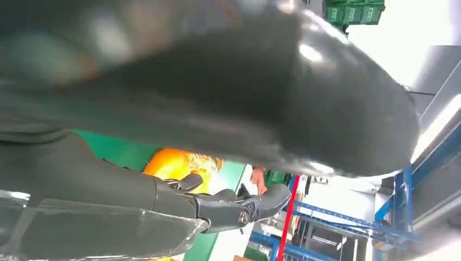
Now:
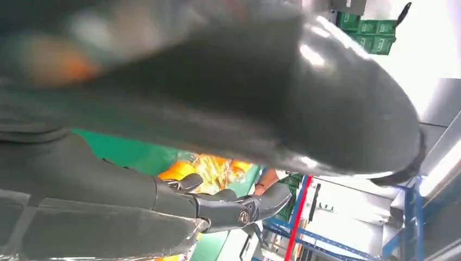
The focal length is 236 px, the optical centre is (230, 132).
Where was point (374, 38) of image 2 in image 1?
[364, 7]
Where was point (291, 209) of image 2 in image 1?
[287, 184]
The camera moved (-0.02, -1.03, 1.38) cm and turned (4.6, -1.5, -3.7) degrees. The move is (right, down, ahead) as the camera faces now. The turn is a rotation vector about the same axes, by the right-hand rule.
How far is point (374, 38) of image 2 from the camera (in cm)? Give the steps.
In image 1: (364, 7)
Lens distortion: small
With the camera's turn undone = (364, 7) rotated by (-4.6, 1.5, 3.7) degrees = (374, 37)
Parallax in y = 37 − 38 = -1 px, too small to triangulate
Estimated depth ≈ 285.6 cm
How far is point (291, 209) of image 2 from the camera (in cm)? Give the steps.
In image 1: (287, 184)
Lens distortion: small
With the camera's turn undone = (287, 184) rotated by (-4.6, 1.5, 3.7) degrees = (291, 209)
Parallax in x = 291 − 291 = 0 px, too small to triangulate
Estimated depth ≈ 285.4 cm
